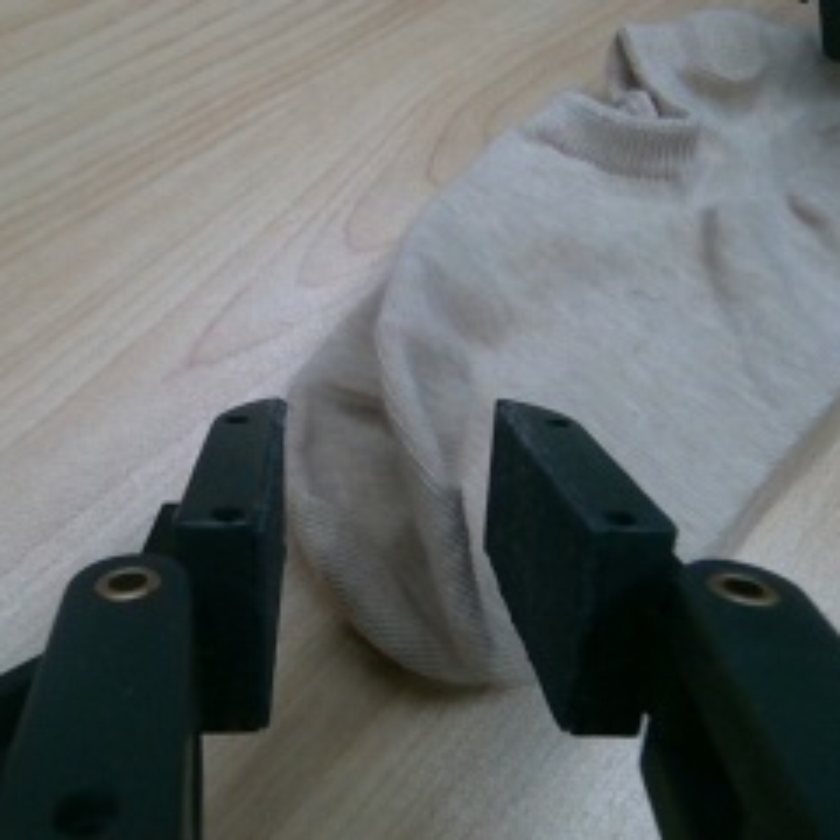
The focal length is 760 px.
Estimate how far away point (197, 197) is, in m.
0.178
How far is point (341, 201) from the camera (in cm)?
18.0
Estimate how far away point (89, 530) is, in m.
0.138
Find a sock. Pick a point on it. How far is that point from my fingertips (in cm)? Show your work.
Where the fingertips would meet: at (380, 471), depth ≈ 11.4 cm
Sock: at (642, 285), depth ≈ 16.2 cm
Ahead = object depth - fingertip depth = 16.2 - 11.4 = 4.8 cm
Right of the fingertips ≈ 6.0 cm
Down from the fingertips ≈ -3.6 cm
Total distance = sqrt(ahead^2 + right^2 + down^2) = sqrt(4.8^2 + 6.0^2 + (-3.6)^2) = 8.5 cm
